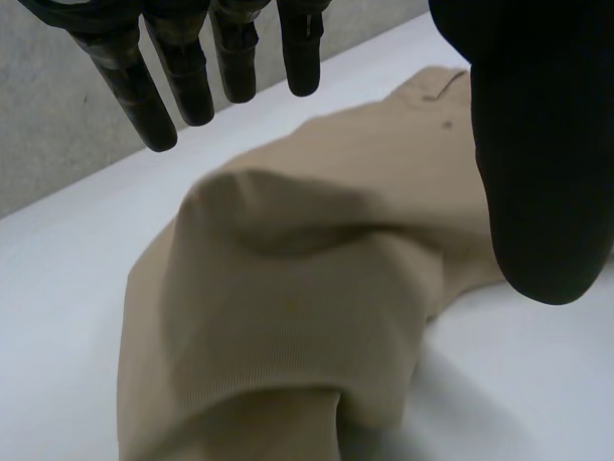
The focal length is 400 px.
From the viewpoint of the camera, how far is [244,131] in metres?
0.552

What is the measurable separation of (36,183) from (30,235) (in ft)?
0.522

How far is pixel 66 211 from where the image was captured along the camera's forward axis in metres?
0.523

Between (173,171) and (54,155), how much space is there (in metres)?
0.239

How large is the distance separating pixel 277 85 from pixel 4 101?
0.409 meters

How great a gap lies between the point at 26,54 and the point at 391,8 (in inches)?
24.37

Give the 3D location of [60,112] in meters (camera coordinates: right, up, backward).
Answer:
(-0.367, 0.177, -0.592)

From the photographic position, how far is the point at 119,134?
637 mm

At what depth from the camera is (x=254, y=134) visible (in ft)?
1.722

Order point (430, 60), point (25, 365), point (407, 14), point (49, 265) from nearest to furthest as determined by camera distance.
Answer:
point (25, 365)
point (49, 265)
point (430, 60)
point (407, 14)

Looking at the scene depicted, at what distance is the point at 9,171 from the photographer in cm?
59.1

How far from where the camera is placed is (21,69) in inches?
21.80

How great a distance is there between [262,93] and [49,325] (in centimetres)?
52.0

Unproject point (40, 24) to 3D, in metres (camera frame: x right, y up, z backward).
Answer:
(-0.364, 0.282, -0.545)

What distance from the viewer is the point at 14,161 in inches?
23.18

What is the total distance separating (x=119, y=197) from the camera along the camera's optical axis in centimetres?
50.3

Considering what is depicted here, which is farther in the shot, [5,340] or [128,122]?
[128,122]

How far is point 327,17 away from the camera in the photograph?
0.716 m

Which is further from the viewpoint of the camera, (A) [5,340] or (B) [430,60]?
(B) [430,60]

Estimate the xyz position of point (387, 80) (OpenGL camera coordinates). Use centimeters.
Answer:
(10.5, 19.8, -51.8)

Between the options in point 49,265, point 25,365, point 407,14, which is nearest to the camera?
point 25,365

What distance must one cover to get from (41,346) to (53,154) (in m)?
0.430

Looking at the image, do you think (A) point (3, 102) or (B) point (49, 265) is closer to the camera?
(B) point (49, 265)
